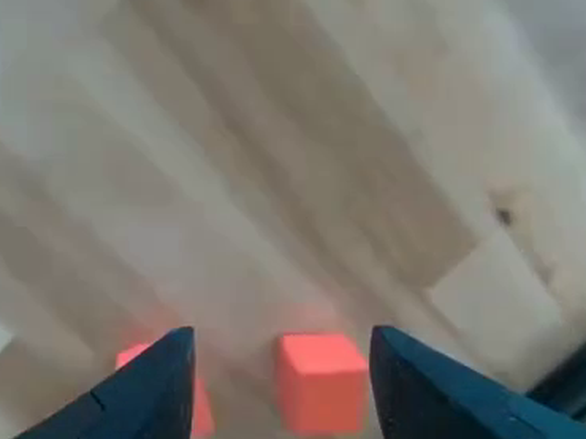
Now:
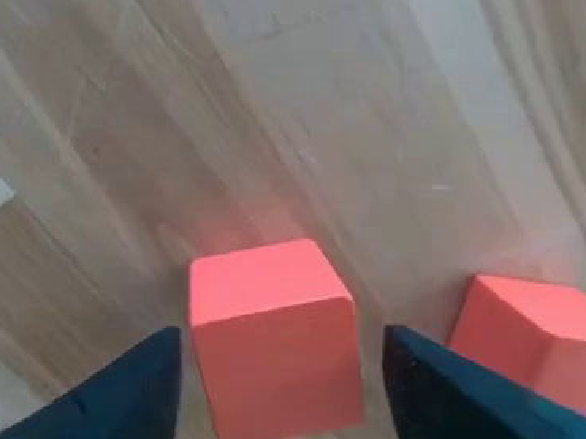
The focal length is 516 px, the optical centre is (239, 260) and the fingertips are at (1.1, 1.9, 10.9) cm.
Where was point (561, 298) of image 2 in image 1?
[331, 343]
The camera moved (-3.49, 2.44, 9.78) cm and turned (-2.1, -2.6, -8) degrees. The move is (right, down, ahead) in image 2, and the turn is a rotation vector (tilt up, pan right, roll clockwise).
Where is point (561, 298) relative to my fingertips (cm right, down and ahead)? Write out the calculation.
In image 1: (331, 343)
Lens distortion: small
With the camera's turn undone = (331, 343) rotated by (2.1, 2.6, 8) degrees = (343, 338)
Parallax in x = 343 − 561 = -218 px
Pixels from centre = 343 − 239 = 104 px
Depth = (focal length × move right − pixels from centre × move ahead) / parallax = (516 × (-3.49) − 104 × 9.78) / (-218) = (-1800.84 − 1017.12) / (-218) = -2817.96 / (-218) = 12.9 cm
Right of the camera = (x − centre x) × depth / focal length = (561 − 239) × 12.9 / 516 = 8.1 cm
Down from the camera = (y − centre y) × depth / focal length = (298 − 260) × 12.9 / 516 = 0.9 cm
From the fingertips = (right, down, depth) − fingertips = (8.1, 0.9, 12.9) − (1.1, 1.9, 10.9) = (7.0, -1.0, 2.0) cm
Between the fingers? no
